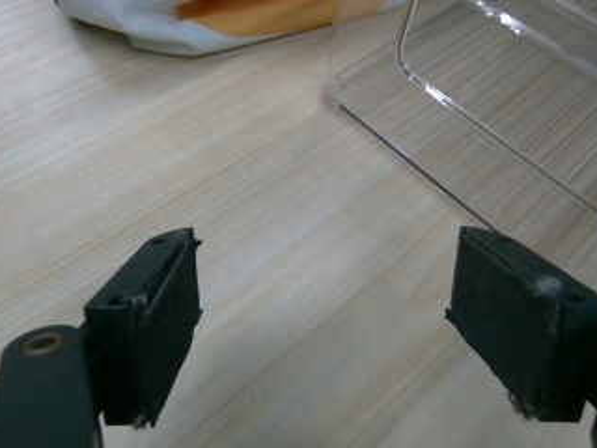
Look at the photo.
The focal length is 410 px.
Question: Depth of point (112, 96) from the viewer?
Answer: 177 mm from the camera.

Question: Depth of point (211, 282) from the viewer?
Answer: 136 mm from the camera.

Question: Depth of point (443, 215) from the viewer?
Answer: 156 mm from the camera.

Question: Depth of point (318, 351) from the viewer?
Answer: 127 mm from the camera.

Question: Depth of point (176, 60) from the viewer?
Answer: 191 mm from the camera.

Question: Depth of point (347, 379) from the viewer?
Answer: 123 mm from the camera.

